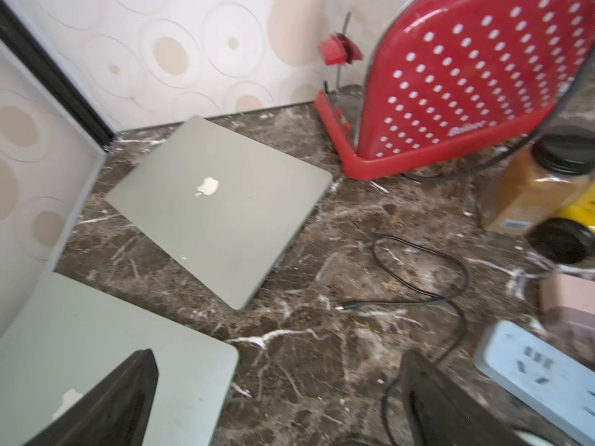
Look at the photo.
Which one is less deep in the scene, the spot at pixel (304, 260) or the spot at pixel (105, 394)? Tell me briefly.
Closer: the spot at pixel (105, 394)
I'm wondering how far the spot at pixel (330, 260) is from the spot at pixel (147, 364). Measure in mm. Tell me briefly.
237 millimeters
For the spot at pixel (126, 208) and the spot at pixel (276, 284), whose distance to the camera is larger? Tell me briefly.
Looks like the spot at pixel (126, 208).
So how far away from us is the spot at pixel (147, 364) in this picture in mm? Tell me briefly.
Estimated at 86 millimeters.
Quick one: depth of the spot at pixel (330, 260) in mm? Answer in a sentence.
It's about 304 millimeters away.
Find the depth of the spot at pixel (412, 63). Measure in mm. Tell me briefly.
Depth: 233 millimeters.
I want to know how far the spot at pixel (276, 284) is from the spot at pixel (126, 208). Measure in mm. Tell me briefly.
About 263 millimeters.
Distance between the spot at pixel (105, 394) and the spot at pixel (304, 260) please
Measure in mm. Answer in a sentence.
It's about 248 millimeters.
